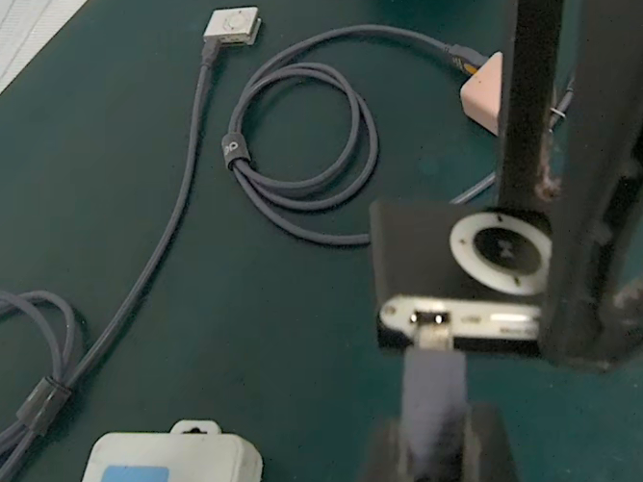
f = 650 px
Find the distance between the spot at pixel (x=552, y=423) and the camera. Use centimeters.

Close to 30.9 cm.

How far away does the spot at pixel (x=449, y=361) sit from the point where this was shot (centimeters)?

Roughly 9.8 cm from the viewpoint.

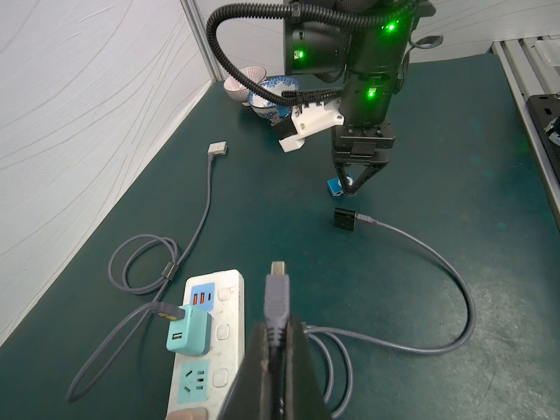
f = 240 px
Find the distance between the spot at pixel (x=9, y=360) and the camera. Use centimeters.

Close to 34.3 cm.

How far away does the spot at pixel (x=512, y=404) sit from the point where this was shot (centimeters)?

Roughly 22.6 cm from the viewpoint.

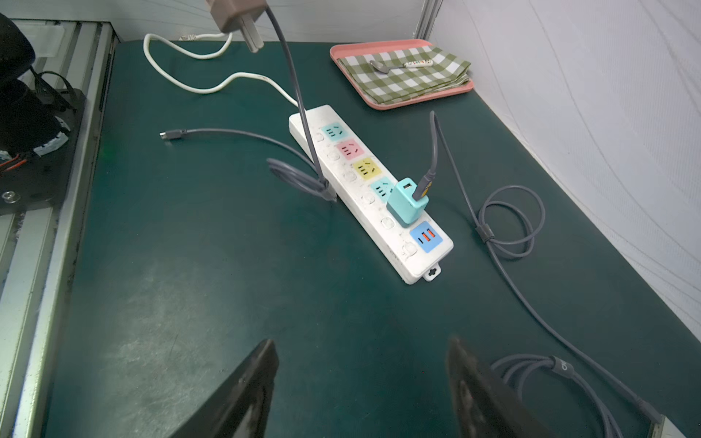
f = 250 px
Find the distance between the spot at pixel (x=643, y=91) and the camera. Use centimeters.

Close to 39.2 cm.

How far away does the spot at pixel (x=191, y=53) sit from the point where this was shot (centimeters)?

Roughly 47.1 cm from the viewpoint.

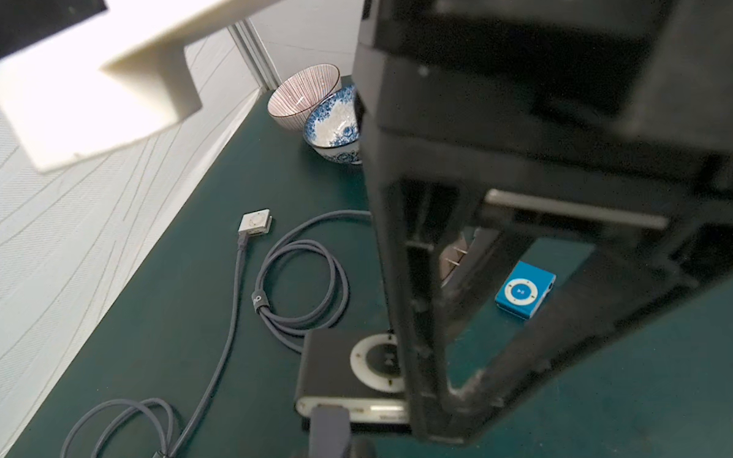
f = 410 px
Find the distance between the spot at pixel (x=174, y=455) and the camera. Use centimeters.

Close to 34.6 cm.

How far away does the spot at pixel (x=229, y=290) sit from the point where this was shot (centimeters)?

Roughly 46.3 cm from the viewpoint.

